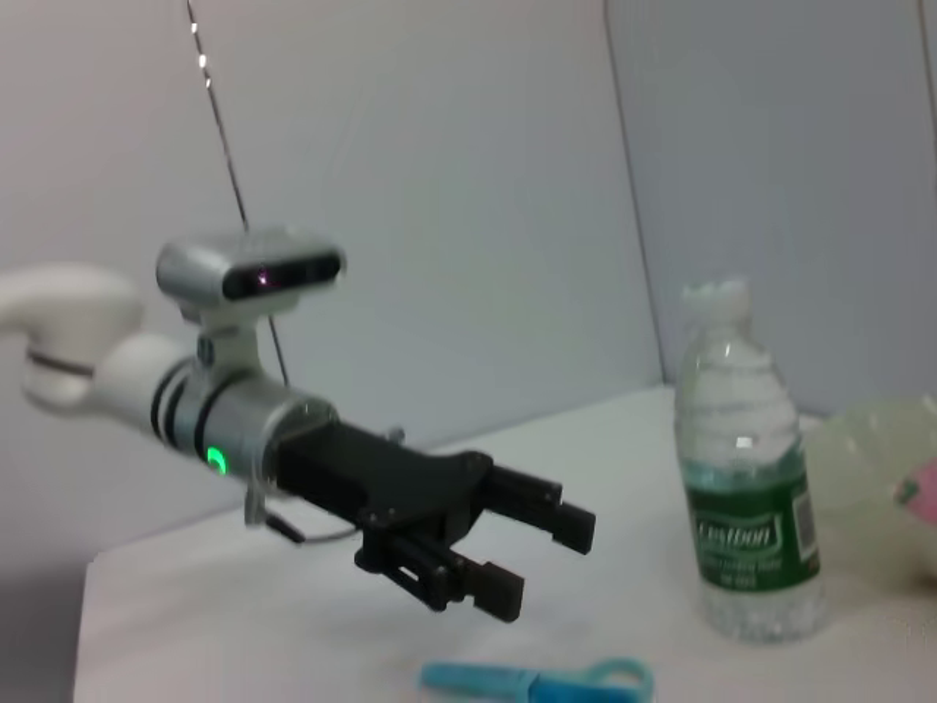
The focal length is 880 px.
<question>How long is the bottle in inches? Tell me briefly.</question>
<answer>Roughly 6.9 inches.</answer>
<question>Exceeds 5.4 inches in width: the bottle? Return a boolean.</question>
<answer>false</answer>
